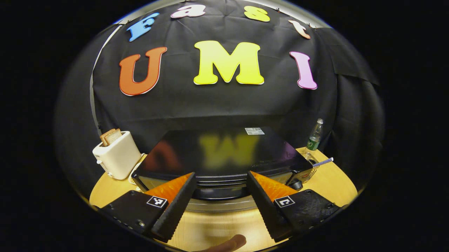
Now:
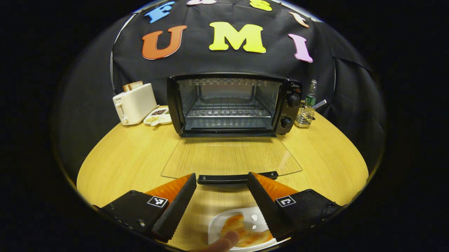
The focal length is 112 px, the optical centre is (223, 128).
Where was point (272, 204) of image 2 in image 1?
on the gripper
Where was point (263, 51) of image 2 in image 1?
[261, 81]
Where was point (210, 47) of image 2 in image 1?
[195, 80]
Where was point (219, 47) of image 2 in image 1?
[206, 80]
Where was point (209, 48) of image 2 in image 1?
[193, 81]
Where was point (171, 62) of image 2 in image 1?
[151, 101]
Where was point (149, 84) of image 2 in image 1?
[128, 133]
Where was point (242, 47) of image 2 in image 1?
[235, 77]
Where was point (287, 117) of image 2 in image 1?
hidden
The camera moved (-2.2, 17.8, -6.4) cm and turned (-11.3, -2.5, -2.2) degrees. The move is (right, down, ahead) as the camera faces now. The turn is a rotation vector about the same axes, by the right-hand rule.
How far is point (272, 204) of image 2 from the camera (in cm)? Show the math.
Match in image 1: it moves with the camera, so can't triangulate
Depth by eye ~ 6.5 cm
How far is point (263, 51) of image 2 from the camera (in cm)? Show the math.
Match in image 1: (261, 81)
Lens distortion: too large to triangulate
Depth by eye ~ 46.1 cm
